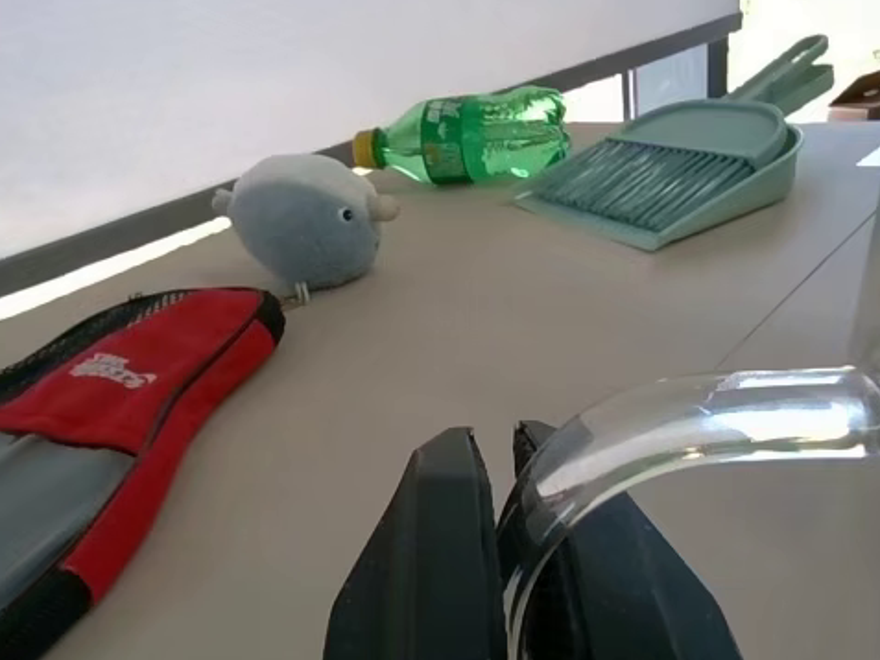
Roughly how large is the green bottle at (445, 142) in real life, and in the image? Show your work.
True size ≈ 16.3 cm
Edges: (355, 155), (562, 126)
Apparent size = √((562 − 355)² + (155 − 126)²) = 209 px
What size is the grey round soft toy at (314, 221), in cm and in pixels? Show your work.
True size ≈ 8.2 cm
Edges: (249, 171), (370, 265)
Apparent size = √((370 − 249)² + (265 − 171)²) = 153 px
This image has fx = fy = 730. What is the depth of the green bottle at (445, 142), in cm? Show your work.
Distance = focal length × true size / apparent size = 730 × 16.3 / 209 = 56.9 cm
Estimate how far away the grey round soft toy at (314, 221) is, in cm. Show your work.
Distance = focal length × true size / apparent size = 730 × 8.2 / 153 = 39.1 cm
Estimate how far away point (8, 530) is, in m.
0.224
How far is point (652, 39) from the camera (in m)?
1.189
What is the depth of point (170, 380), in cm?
29.4
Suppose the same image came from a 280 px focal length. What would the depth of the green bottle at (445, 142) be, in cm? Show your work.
Distance = focal length × true size / apparent size = 280 × 16.3 / 209 = 21.8 cm
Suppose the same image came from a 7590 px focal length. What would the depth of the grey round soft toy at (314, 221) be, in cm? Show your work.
Distance = focal length × true size / apparent size = 7590 × 8.2 / 153 = 406.8 cm
